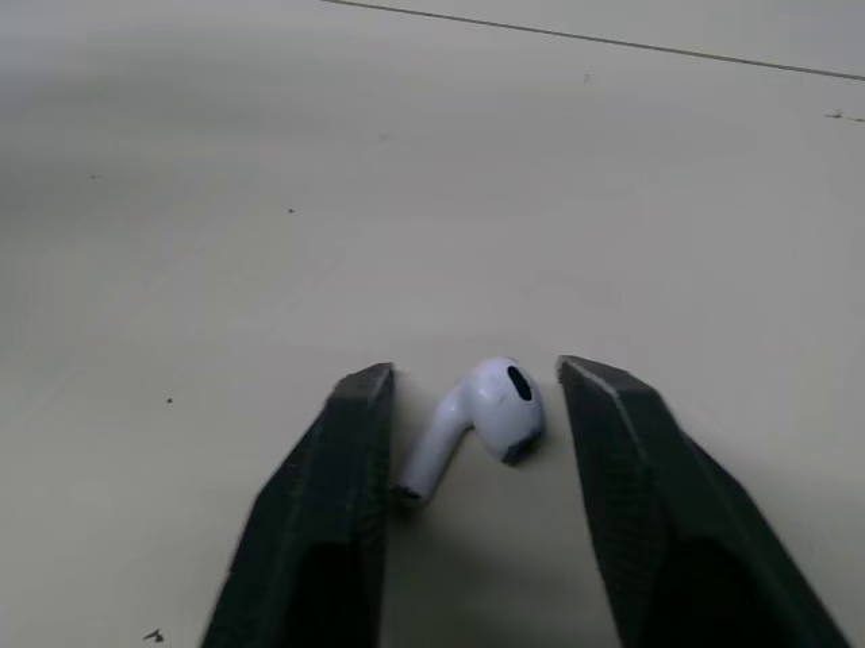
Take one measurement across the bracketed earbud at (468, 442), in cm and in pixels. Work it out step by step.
Physical span ≈ 3.0 cm
Endpoints: (406, 504), (532, 379)
Span in the image = √((532 - 406)² + (504 - 379)²) = 177 px
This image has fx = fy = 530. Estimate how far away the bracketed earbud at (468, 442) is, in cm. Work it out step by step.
Distance from the camera = focal length × physical span / span in the image = 530 × 3.0 / 177 = 9.0 cm
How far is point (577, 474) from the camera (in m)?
0.092
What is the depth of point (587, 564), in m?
0.082
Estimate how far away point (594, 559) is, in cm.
8.2
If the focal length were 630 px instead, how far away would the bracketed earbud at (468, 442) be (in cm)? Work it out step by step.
Distance from the camera = focal length × physical span / span in the image = 630 × 3.0 / 177 = 10.7 cm
